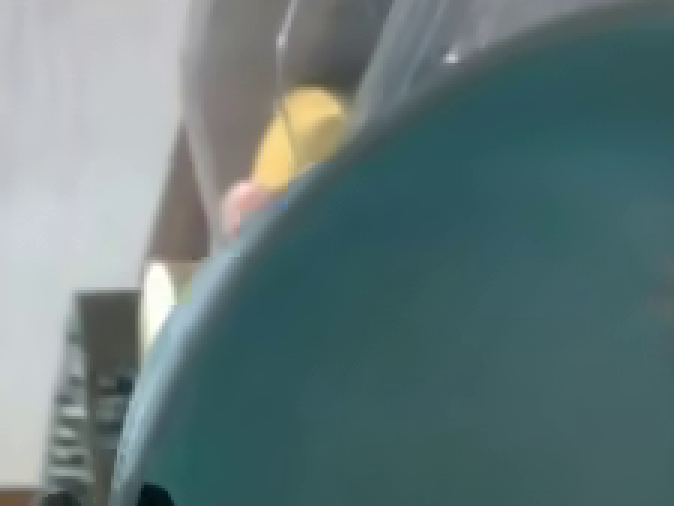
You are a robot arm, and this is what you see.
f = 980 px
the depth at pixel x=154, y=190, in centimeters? 85.3
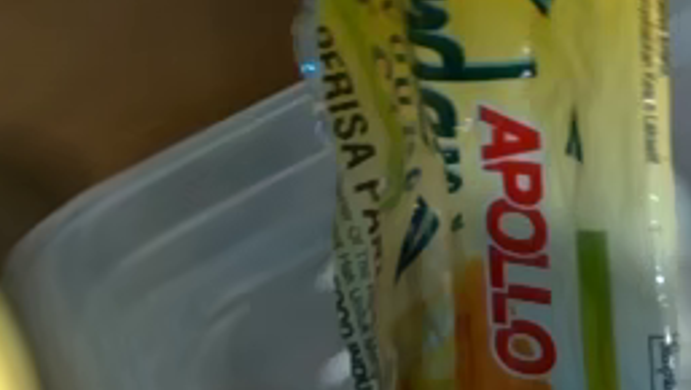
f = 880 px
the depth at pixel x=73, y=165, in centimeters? 33.3
